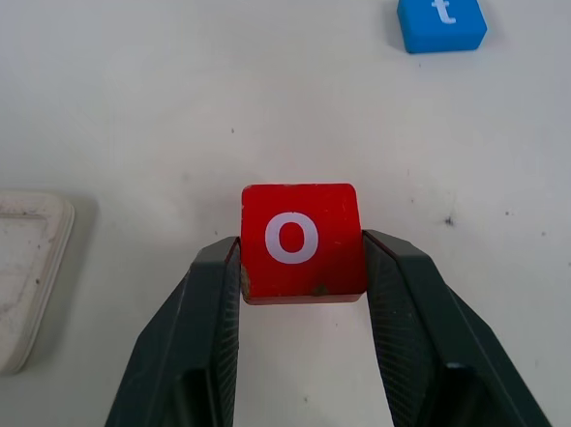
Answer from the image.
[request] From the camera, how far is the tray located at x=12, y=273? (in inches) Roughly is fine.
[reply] It's 5 in away.
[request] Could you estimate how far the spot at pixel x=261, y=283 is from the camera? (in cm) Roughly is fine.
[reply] Looks like 10 cm.
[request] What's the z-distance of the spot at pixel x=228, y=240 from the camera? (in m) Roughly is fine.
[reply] 0.09 m from the camera.
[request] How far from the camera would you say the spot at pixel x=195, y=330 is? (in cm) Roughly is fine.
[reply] About 6 cm.
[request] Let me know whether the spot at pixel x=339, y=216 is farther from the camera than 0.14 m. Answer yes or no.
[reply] No
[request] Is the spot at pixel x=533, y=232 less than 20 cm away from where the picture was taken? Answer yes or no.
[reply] Yes
